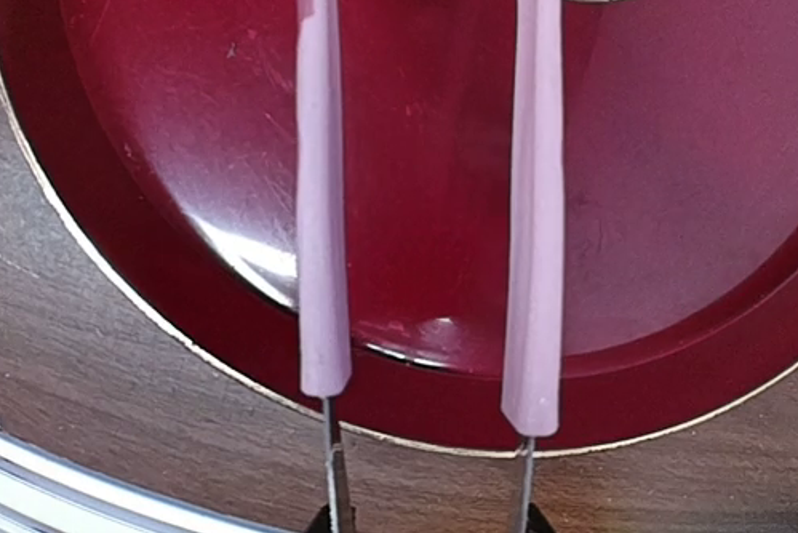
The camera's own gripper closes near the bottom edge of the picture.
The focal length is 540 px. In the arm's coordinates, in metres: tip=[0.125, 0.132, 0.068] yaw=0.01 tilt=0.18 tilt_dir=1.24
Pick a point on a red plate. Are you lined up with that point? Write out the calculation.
Red plate: pixel (744, 120)
Spot straight below the gripper: (418, 415)
Offset right in the picture: about 0.099 m
Offset up in the picture: about 0.073 m
Picture right, in the arm's axes = (cos(yaw), sin(yaw)) = (cos(0.01), sin(0.01)) = (1.000, 0.010)
Picture up, in the arm's axes = (-sin(yaw), cos(yaw)) = (-0.010, 1.000)
Move = offset right * picture right + offset up * picture up = 0.099 * (1.000, 0.010) + 0.073 * (-0.010, 1.000) = (0.098, 0.074) m
Target = tip + move = (0.125, 0.132) + (0.098, 0.074) = (0.223, 0.206) m
Distance to move = sqrt(0.098^2 + 0.074^2) = 0.123 m
Lined up (within 0.02 m)? 0.123 >= 0.02, so no
